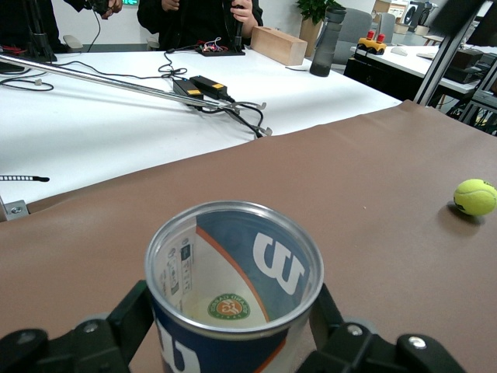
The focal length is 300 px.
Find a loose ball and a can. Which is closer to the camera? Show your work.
Loose ball: pixel (474, 196), depth ≈ 53.4 cm
Can: pixel (279, 265), depth ≈ 17.6 cm
Comparison: 17.6 < 53.4
Closer to the camera: can
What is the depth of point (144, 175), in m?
0.492
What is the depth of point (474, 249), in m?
0.483
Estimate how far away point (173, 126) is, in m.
0.654
